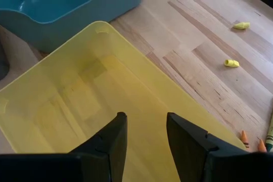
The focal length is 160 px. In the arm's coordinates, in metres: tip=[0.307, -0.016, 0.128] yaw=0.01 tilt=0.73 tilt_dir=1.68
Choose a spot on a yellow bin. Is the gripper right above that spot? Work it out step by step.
Yellow bin: at (35, 108)
Going straight down, the gripper lands at: (149, 137)
Error right in the image ≈ -0.181 m
Error up in the image ≈ 0.045 m
Image right, in the arm's axes = (cos(yaw), sin(yaw)) = (cos(0.01), sin(0.01)) = (1.000, 0.010)
Image up, in the arm's axes = (-sin(yaw), cos(yaw)) = (-0.010, 1.000)
Move = error right × image right + error up × image up = -0.181 × (1.000, 0.010) + 0.045 × (-0.010, 1.000) = (-0.181, 0.043) m
Target = tip + move = (0.307, -0.016) + (-0.181, 0.043) = (0.126, 0.027) m
Length of the move = √((-0.181)² + 0.043²) = 0.186 m
Lined up (within 0.02 m)? 0.186 ≥ 0.02, so no
